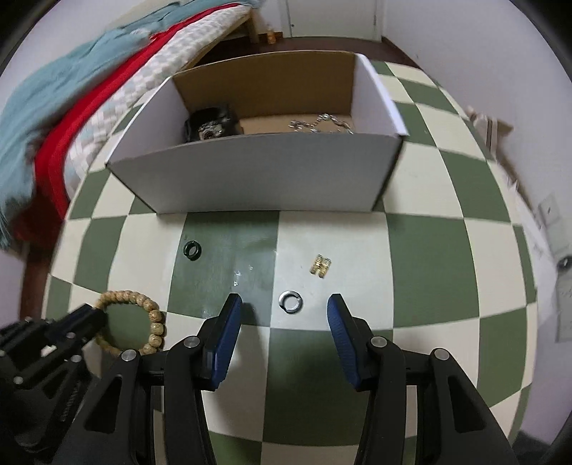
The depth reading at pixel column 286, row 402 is 105 mm.
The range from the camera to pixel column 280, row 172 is 114 mm.
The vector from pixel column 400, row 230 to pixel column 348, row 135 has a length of 83 mm.
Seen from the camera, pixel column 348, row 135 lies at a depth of 85 mm.
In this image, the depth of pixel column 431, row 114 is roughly 183 mm.
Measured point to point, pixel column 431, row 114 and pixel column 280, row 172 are 221 mm apart.
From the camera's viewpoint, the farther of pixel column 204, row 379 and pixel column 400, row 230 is pixel column 400, row 230.
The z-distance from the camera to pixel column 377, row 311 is 120 mm.
